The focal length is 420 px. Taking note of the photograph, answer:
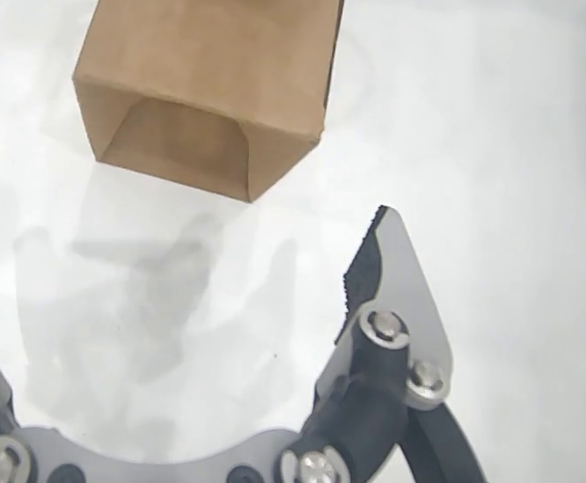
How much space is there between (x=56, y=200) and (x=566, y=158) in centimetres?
28.9

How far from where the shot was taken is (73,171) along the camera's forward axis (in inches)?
7.07

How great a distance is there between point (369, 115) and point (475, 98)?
0.071m

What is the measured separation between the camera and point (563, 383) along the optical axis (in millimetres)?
259

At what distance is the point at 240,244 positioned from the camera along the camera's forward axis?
0.674ft

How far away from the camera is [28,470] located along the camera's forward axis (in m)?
0.053

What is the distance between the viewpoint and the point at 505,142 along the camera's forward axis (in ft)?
0.901

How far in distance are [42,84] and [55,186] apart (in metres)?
0.055

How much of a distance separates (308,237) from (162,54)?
0.121m

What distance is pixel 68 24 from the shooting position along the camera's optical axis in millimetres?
188

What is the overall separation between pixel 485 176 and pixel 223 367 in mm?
177

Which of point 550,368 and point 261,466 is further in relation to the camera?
point 550,368

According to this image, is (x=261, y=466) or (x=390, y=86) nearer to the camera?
(x=261, y=466)

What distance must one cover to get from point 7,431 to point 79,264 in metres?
0.127

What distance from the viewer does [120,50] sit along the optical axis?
0.117 m

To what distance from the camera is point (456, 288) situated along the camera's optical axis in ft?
0.802

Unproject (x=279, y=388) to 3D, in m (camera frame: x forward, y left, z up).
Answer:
(0.202, 0.007, -0.065)

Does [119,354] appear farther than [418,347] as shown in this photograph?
Yes

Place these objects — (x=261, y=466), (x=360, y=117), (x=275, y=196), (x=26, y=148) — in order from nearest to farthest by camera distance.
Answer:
(x=261, y=466) → (x=26, y=148) → (x=275, y=196) → (x=360, y=117)

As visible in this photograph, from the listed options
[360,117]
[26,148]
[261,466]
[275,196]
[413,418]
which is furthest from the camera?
[360,117]

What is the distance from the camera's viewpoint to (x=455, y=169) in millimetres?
258

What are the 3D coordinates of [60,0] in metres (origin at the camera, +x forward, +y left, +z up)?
(0.188, 0.119, 0.128)

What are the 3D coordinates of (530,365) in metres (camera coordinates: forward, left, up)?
(0.253, -0.114, -0.060)
